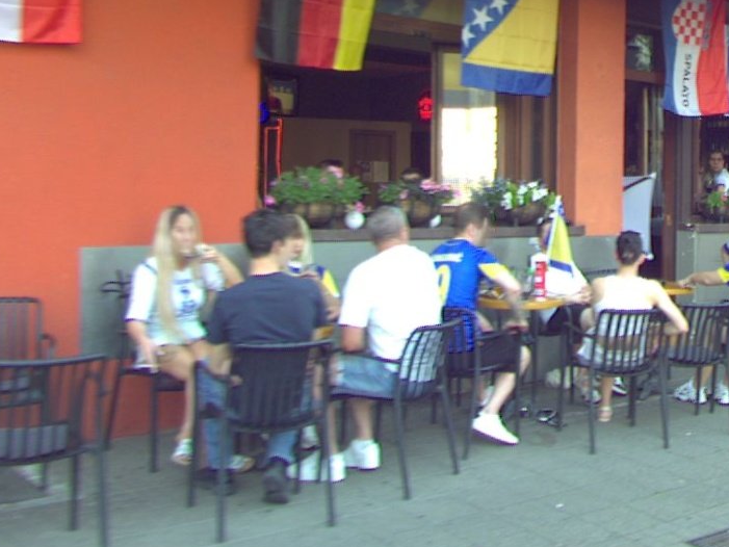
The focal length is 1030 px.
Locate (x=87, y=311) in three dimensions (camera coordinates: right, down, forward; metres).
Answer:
(-1.45, 0.19, 6.02)

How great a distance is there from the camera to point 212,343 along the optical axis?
4609 millimetres

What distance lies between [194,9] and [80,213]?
130 centimetres

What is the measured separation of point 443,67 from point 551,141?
1122 millimetres

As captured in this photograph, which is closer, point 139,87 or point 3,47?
point 3,47

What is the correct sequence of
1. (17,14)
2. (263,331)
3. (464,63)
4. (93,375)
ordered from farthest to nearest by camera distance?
(464,63)
(93,375)
(17,14)
(263,331)

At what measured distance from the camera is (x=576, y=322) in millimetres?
6005

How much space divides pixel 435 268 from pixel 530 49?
255 centimetres

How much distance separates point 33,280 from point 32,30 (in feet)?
4.10

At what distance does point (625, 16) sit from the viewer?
322 inches

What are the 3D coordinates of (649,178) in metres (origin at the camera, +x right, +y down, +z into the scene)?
(2.60, -0.83, 9.14)

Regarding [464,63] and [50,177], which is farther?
[464,63]

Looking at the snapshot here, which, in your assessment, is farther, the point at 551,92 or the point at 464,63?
the point at 551,92

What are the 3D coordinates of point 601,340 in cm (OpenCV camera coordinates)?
(138, 38, 593)

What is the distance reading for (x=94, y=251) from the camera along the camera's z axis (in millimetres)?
6057

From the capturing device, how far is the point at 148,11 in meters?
6.05

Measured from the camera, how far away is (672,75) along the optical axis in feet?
26.6

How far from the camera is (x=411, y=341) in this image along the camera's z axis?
5078 millimetres

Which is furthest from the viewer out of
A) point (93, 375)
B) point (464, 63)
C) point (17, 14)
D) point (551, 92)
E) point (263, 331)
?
point (551, 92)

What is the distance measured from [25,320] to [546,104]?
4.25m

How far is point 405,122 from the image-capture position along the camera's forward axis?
1551 cm

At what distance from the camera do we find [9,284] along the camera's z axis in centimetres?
583

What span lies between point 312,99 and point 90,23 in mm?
10124
